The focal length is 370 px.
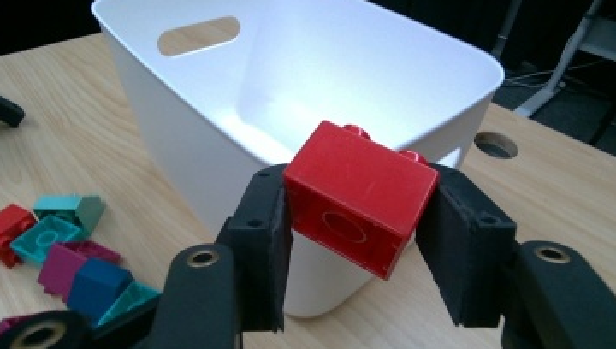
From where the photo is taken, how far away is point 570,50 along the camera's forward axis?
160.0cm

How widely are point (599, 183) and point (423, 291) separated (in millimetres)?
248

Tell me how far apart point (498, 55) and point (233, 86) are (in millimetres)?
2122

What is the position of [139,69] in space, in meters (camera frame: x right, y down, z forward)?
(-0.098, -0.061, 0.218)

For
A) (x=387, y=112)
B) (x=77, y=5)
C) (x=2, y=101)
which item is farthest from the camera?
(x=77, y=5)

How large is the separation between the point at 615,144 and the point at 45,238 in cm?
195.1

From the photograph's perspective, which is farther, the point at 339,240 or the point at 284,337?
the point at 284,337

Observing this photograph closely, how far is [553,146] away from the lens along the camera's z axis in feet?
1.361

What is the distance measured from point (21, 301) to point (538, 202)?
0.427m

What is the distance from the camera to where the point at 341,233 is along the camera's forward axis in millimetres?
90

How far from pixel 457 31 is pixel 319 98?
6.634 ft

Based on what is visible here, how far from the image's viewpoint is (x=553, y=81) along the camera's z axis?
1704 mm

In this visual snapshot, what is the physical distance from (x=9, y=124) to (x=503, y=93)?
75.31 inches

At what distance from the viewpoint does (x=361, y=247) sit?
0.089m

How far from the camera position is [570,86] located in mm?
1832

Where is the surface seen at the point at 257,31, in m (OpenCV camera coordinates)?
(-0.051, -0.145, 0.376)

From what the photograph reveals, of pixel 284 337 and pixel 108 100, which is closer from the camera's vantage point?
pixel 284 337

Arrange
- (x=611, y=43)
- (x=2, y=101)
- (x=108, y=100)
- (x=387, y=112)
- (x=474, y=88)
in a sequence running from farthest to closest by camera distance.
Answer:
(x=611, y=43), (x=108, y=100), (x=2, y=101), (x=387, y=112), (x=474, y=88)

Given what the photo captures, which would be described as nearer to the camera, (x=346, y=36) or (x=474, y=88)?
(x=474, y=88)

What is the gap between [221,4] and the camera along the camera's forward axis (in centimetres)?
34.0

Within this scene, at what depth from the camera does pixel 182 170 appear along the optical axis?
26.6 cm

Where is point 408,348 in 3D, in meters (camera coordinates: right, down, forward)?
(0.067, 0.115, 0.246)

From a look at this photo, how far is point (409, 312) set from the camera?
26.4 centimetres
